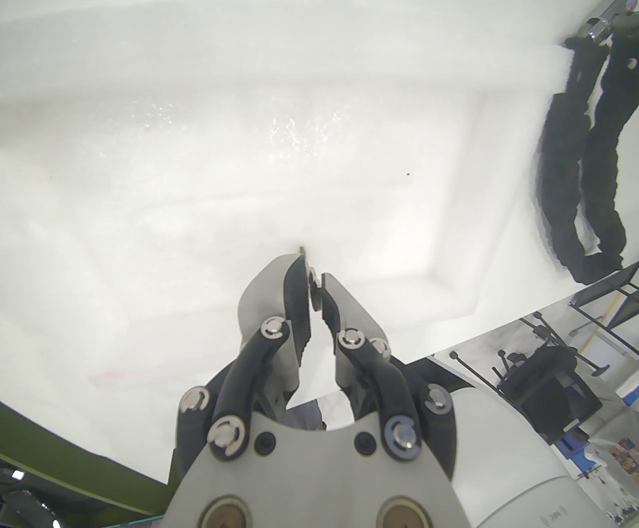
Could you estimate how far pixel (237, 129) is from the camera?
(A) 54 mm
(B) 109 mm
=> B
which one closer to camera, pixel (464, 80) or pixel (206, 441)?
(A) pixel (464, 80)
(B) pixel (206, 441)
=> B
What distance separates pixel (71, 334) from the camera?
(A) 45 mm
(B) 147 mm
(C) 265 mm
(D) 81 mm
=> B
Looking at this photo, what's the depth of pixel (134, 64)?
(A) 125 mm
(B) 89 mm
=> B
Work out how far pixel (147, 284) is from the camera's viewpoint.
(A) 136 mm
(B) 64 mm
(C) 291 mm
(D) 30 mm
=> A
